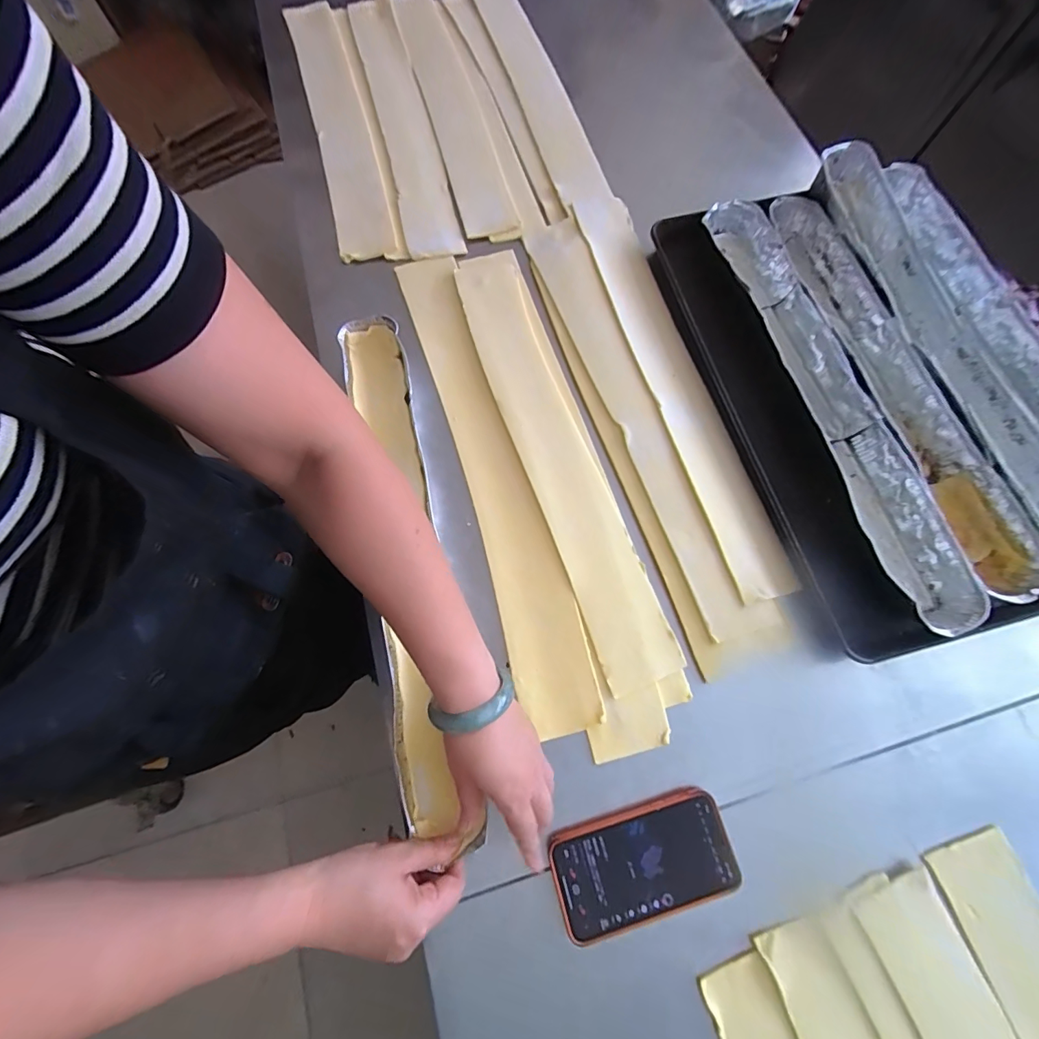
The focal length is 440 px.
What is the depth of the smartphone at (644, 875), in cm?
39.8
